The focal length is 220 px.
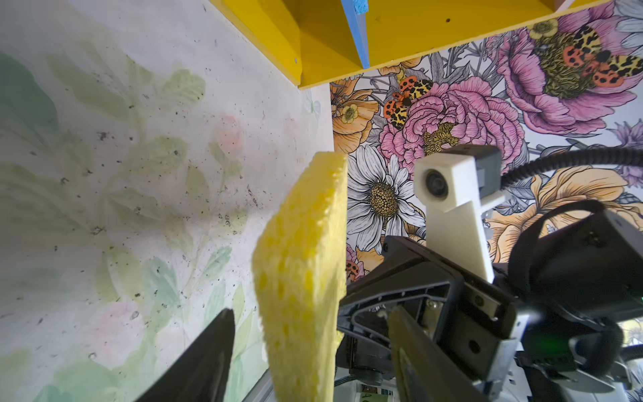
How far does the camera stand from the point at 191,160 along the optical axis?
212mm

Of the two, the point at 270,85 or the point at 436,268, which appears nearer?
the point at 436,268

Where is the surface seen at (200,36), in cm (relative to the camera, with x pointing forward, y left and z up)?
(23.4, 11.7, 15.2)

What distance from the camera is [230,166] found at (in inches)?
10.28

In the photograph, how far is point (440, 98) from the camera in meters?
0.66

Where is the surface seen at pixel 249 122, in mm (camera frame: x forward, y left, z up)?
(300, 84, 89)

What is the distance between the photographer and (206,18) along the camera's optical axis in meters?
0.24

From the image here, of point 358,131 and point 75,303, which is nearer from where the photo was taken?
point 75,303

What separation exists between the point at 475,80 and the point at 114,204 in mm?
807

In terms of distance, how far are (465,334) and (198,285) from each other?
0.706 feet

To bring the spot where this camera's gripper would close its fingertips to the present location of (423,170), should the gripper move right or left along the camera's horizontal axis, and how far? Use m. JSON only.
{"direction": "right", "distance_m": 0.076}

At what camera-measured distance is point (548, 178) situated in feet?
1.86

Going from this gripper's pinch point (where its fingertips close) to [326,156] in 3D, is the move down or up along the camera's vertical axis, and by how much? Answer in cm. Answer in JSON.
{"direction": "up", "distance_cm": 6.7}

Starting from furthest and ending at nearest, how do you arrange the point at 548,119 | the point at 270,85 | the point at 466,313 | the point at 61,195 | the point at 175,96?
1. the point at 548,119
2. the point at 270,85
3. the point at 175,96
4. the point at 466,313
5. the point at 61,195

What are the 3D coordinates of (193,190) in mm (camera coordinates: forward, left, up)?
(212, 112, 3)

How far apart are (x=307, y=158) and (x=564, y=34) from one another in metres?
0.70

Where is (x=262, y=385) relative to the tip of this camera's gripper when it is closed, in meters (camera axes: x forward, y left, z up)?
(0.189, 0.064, -0.174)

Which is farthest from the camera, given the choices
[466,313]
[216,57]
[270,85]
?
[270,85]

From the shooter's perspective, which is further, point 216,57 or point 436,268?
point 216,57

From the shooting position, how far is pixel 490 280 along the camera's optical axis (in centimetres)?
15.2

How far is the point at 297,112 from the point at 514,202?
23.78 inches

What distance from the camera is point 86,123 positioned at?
142 mm

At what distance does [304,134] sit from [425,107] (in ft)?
1.38

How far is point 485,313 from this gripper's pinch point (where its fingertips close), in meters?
0.12

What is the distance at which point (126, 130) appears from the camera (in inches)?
6.42

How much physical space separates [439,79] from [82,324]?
2.695 ft

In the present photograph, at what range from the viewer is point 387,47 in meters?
0.40
